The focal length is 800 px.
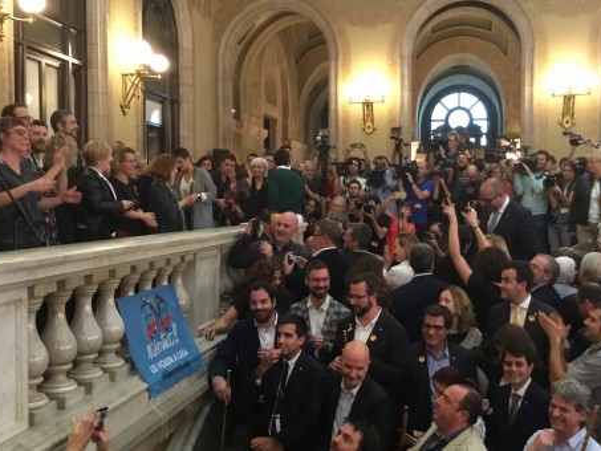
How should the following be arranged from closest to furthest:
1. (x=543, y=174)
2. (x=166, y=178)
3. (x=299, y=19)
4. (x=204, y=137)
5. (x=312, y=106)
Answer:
(x=166, y=178)
(x=543, y=174)
(x=204, y=137)
(x=299, y=19)
(x=312, y=106)

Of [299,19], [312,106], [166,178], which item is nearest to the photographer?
[166,178]

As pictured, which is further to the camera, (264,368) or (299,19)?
(299,19)

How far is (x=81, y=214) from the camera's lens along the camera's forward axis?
523cm

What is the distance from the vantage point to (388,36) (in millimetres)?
16614

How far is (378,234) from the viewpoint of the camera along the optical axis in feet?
29.3

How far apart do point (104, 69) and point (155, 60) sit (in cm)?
91

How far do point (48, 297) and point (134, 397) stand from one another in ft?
2.59

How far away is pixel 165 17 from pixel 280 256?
977cm

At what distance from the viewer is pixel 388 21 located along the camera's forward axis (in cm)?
1660

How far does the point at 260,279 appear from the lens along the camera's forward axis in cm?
558

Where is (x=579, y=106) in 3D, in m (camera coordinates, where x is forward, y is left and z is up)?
(16.09, -5.58, 2.38)

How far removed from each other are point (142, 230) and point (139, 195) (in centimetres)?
72

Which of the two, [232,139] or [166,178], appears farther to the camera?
[232,139]

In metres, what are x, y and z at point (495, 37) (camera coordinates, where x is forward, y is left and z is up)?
(25.77, -6.26, 6.03)

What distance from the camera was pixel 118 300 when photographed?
4022 millimetres

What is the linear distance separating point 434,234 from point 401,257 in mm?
1731

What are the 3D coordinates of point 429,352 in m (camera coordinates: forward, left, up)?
(4.90, -0.79, -0.77)

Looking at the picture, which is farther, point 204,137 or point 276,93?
point 276,93

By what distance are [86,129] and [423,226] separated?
202 inches

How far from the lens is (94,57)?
11.7 meters

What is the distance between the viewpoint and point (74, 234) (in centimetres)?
520

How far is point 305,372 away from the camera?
15.9 feet
